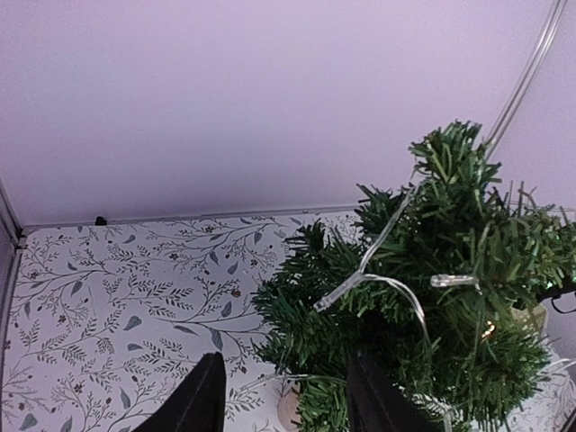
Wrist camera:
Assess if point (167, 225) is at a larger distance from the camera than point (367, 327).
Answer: yes
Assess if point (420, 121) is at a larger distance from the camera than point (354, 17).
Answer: yes
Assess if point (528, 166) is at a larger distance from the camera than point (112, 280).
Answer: yes
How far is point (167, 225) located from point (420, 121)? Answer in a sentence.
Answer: I'd say 22.9 in.
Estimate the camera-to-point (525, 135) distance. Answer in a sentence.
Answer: The depth is 26.0 in.
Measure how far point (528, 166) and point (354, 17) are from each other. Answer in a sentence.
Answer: I'd say 25.3 in.
